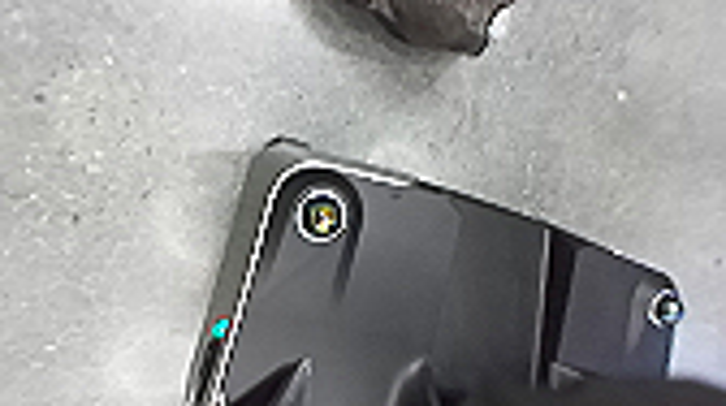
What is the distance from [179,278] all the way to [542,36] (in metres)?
0.854

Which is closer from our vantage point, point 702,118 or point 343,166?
point 343,166

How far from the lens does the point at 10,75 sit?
21.79 inches

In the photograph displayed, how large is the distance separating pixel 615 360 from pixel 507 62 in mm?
574

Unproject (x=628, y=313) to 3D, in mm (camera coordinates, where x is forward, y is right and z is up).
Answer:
(592, 402, -167)

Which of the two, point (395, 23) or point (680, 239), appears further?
point (680, 239)

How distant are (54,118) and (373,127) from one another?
1.633 ft

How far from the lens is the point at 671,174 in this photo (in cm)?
100.6

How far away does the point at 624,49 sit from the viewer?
908 mm

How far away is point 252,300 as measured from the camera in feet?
1.330

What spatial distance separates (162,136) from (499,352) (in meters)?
0.605

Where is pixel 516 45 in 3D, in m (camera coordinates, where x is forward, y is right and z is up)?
(0.805, 0.315, 0.325)

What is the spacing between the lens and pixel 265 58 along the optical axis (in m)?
0.653

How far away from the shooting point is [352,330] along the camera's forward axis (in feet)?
1.459

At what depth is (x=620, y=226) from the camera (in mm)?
973

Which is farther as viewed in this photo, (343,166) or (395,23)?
(395,23)

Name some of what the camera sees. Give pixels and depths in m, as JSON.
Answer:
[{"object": "trash bag", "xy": [434, 19], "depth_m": 0.565}]

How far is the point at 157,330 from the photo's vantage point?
0.661 m
